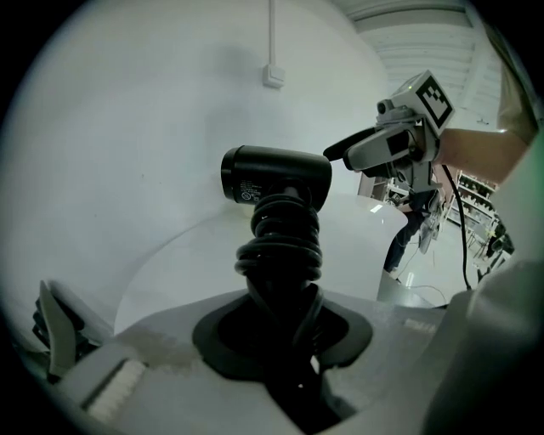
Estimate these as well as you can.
Of the surface at [167, 232] and the surface at [355, 112], the one in front from the camera's view is the surface at [167, 232].
The real-world distance between the surface at [355, 112] and the surface at [178, 155] is approximately 121.4 centimetres.
Of the surface at [279, 108] and the surface at [261, 192], the camera is closer to the surface at [261, 192].
